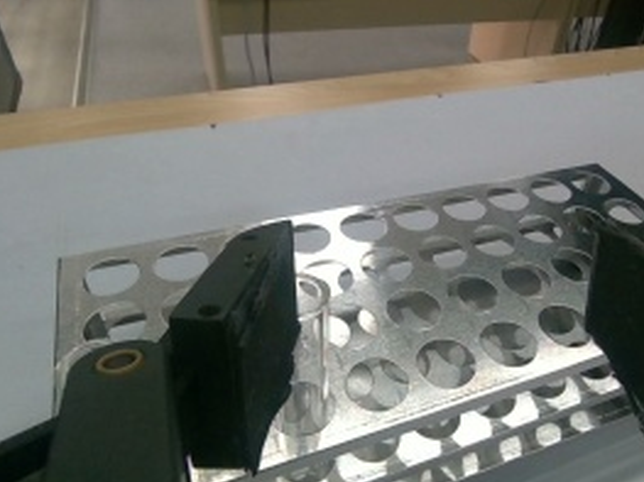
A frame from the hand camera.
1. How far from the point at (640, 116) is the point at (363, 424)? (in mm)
Somewhere around 438 mm.
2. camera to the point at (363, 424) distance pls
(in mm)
149 mm or so.
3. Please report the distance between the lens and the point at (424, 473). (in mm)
Close to 186 mm.
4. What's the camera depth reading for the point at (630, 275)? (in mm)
I'd estimate 85 mm.
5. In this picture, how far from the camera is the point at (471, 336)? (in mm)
The depth is 170 mm.
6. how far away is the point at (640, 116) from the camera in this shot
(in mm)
449 mm, roughly.
